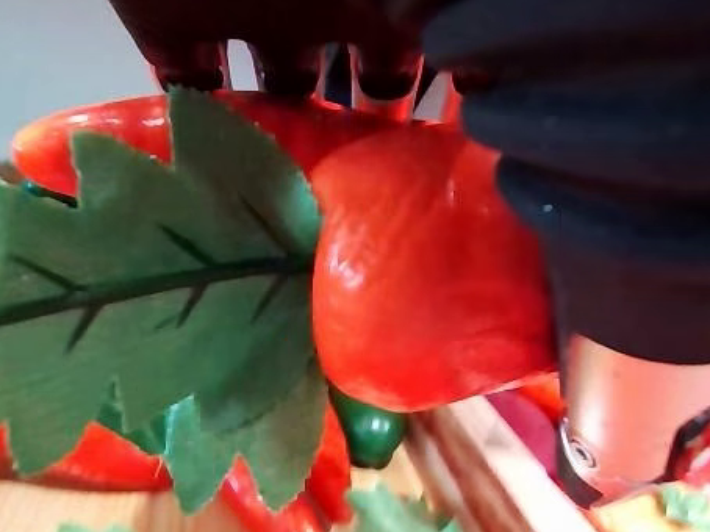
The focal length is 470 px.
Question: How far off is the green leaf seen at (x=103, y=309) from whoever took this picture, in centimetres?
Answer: Its depth is about 8.0 centimetres.

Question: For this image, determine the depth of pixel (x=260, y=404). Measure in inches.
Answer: 3.9 inches or so.

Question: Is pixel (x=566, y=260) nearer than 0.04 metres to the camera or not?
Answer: no

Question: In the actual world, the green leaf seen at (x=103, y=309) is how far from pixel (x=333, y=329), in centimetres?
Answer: About 4.0 centimetres.

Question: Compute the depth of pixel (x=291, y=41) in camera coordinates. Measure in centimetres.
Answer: About 8.8 centimetres from the camera.

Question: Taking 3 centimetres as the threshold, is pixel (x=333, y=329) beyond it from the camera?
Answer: yes

